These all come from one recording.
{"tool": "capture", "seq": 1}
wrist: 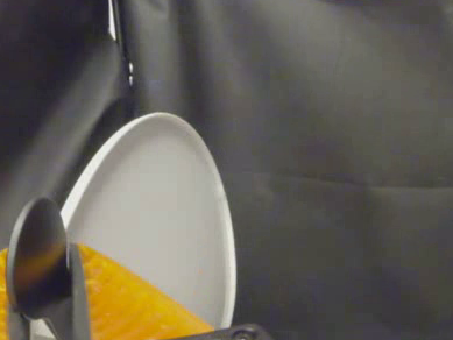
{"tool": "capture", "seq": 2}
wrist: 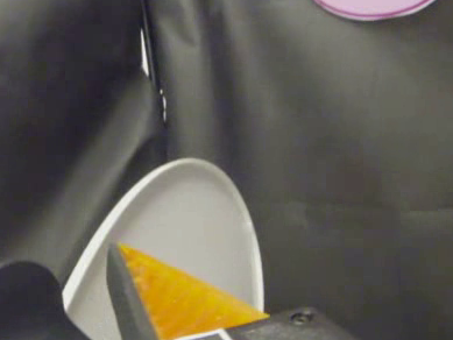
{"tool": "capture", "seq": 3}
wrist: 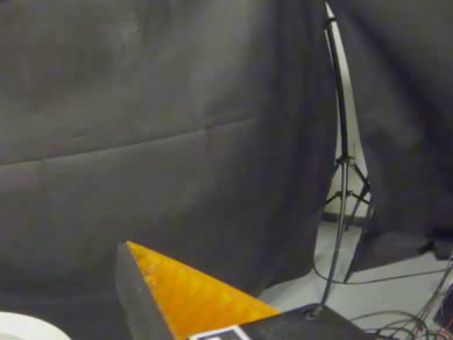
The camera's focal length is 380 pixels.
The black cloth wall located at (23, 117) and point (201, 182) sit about 400 millimetres from each other.
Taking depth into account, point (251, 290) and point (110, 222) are 529 millimetres apart.
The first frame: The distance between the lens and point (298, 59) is 520 millimetres.
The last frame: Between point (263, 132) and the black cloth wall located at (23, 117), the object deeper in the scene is point (263, 132).
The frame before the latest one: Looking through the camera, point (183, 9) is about 529 millimetres away.
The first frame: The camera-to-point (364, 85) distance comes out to 510 millimetres.
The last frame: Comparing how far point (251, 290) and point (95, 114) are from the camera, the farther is point (251, 290).
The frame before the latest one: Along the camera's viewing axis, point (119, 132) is 461 millimetres out.
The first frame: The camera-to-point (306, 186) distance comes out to 565 millimetres.
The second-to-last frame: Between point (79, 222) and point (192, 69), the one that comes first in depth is point (79, 222).
